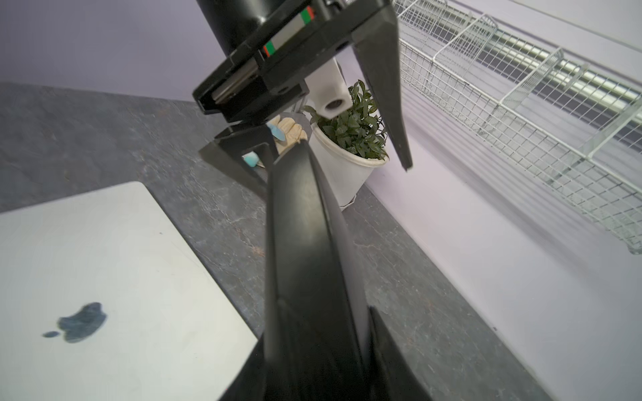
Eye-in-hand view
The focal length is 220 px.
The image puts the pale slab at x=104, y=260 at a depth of 25.2 centimetres.
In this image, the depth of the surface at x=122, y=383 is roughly 19.5 centimetres.
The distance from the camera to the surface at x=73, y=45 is 39.9 centimetres.
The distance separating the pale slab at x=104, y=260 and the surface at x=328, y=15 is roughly 32.8 centimetres.
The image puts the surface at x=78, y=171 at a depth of 30.9 centimetres.
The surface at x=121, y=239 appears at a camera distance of 27.4 centimetres.
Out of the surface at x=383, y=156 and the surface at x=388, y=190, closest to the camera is the surface at x=383, y=156.
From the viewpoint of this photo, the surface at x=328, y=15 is 7.9 centimetres away.
